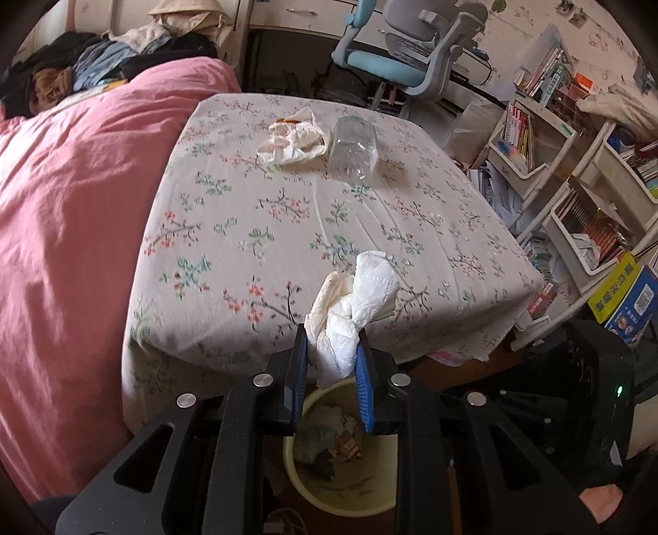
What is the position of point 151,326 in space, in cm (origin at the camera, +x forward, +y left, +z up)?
(14.4, 12.4, -4.1)

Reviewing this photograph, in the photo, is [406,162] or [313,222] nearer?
[313,222]

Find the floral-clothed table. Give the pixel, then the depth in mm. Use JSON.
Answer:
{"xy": [247, 231], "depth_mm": 214}

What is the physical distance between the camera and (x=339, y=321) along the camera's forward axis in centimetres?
10.7

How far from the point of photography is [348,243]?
237mm

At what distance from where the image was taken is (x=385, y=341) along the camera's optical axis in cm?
22.7

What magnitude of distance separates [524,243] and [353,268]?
0.831 meters

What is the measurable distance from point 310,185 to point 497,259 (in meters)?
0.263

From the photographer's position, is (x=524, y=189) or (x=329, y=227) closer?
(x=329, y=227)

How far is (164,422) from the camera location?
0.052 metres

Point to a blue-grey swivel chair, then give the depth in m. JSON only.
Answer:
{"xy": [407, 58], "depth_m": 0.614}

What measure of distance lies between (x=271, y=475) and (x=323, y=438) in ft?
0.482

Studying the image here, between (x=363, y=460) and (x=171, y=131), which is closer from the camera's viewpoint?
(x=171, y=131)

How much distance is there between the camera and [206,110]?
1.126 ft

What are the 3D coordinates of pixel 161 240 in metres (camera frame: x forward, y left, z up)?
(0.181, 0.141, 0.023)

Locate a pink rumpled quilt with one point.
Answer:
[62,214]

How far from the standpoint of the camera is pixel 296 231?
0.752 ft

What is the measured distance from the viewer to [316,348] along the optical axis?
4.17 inches

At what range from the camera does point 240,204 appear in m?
0.234

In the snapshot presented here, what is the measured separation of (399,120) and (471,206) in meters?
0.315
